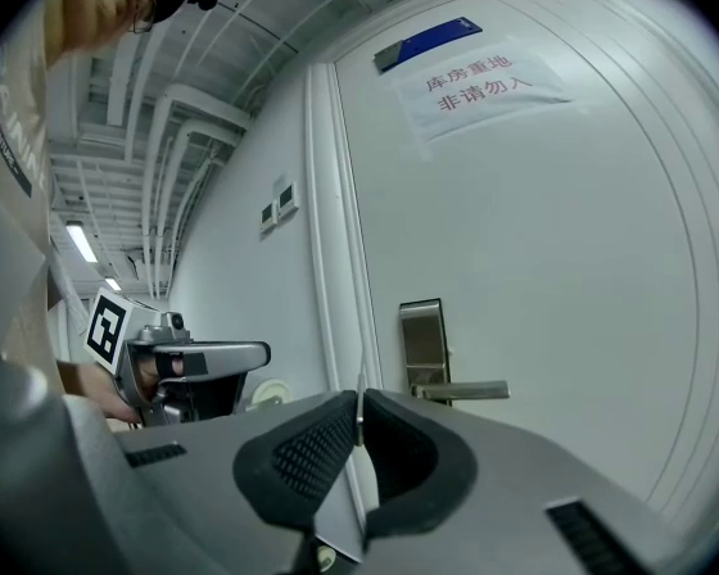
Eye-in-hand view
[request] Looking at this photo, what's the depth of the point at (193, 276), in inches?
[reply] Roughly 55.1 inches
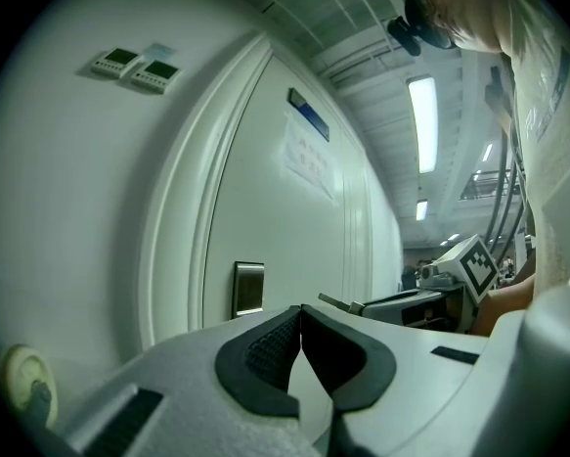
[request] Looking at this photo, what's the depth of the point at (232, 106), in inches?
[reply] Roughly 11.5 inches
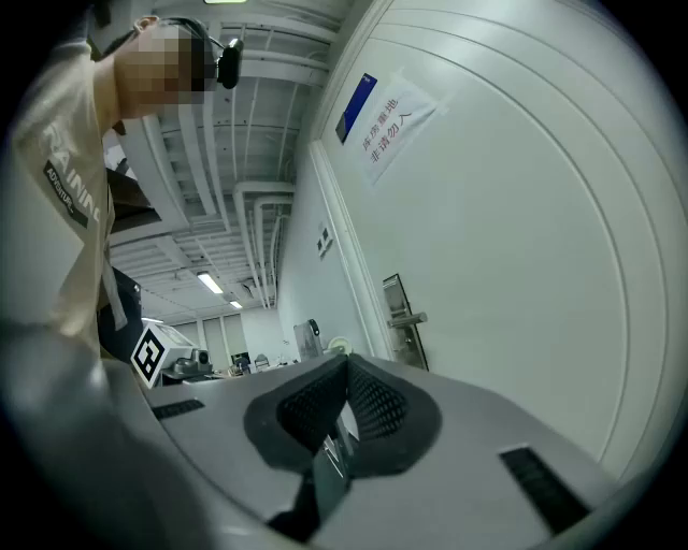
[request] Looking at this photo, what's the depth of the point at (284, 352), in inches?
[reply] Roughly 140.2 inches
